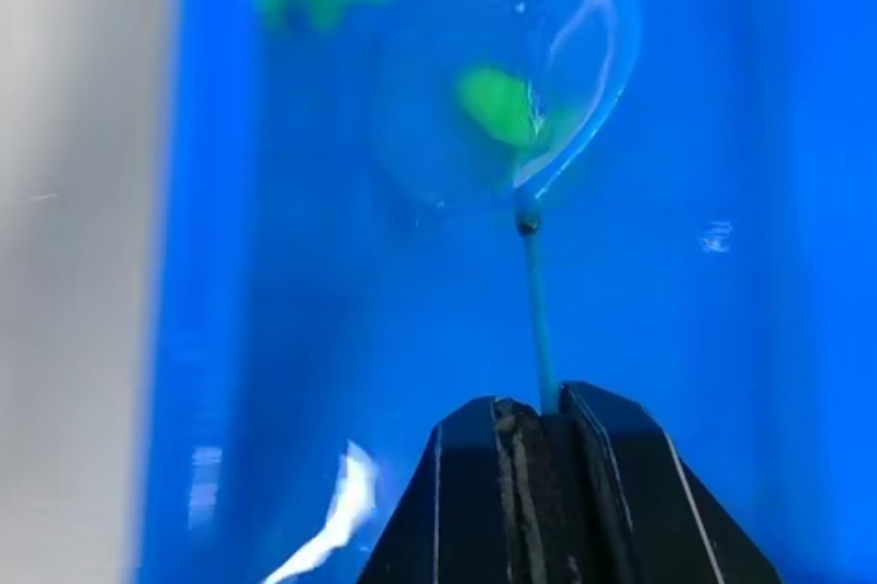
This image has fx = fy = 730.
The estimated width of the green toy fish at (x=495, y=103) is 1.4 centimeters.
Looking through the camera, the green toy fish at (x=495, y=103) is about 15.8 centimeters away.
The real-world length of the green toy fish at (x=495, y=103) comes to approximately 2.3 centimeters.
